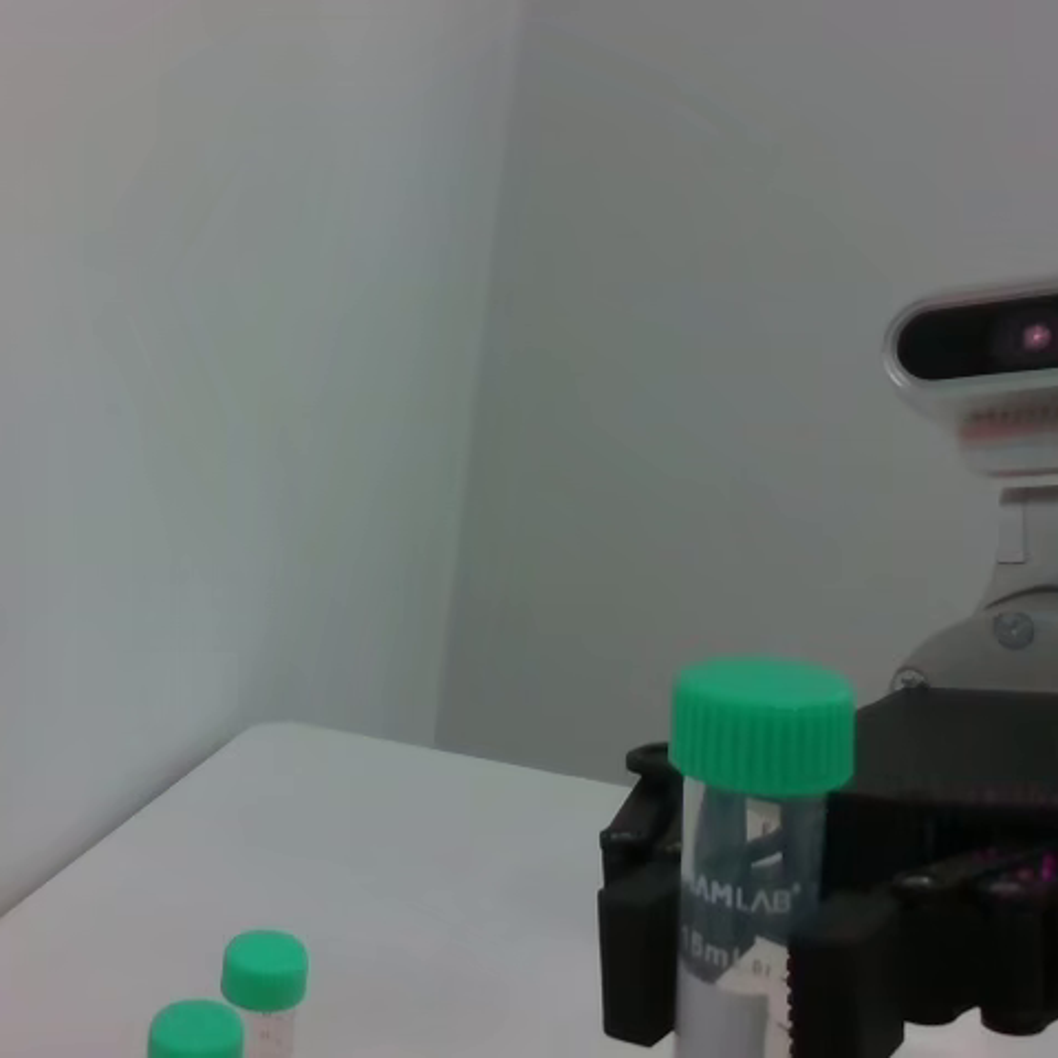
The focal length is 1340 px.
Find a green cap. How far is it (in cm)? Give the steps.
Pixel: (263, 964)
Opposite edges: (223, 970), (307, 970)
Span in the image = 307 - 223 = 84 px
True span ≈ 2.1 cm
Depth = focal length × true span / span in the image = 1340 × 2.1 / 84 = 33.5 cm
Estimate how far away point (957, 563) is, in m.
1.00
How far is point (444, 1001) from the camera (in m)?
0.56
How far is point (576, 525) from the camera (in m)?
1.09
